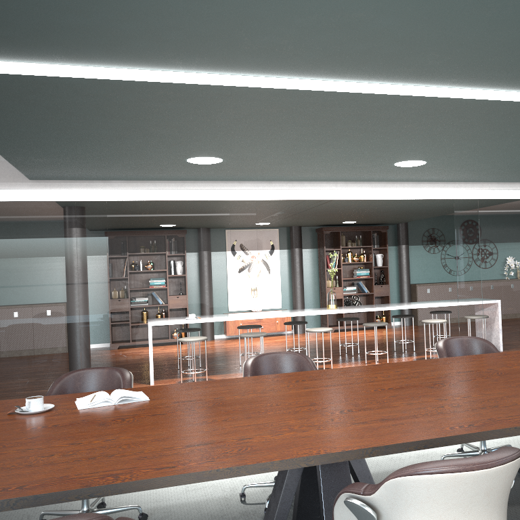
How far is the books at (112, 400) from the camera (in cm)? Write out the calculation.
Endpoints: (75, 402), (144, 393)
True size: about 30.5 cm
Size in the image = sqrt((144 - 75)^2 + (402 - 393)^2) = 70 px
Focal length: about 600 px
Distance = focal length * true size / size in the image = 600 * 30.5 / 70 = 261.4 cm
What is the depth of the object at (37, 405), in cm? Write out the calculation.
Endpoints: (15, 409), (54, 405)
True size: about 16.2 cm
Size in the image = sqrt((54 - 15)^2 + (409 - 405)^2) = 39 px
Distance = focal length * true size / size in the image = 600 * 16.2 / 39 = 249.2 cm
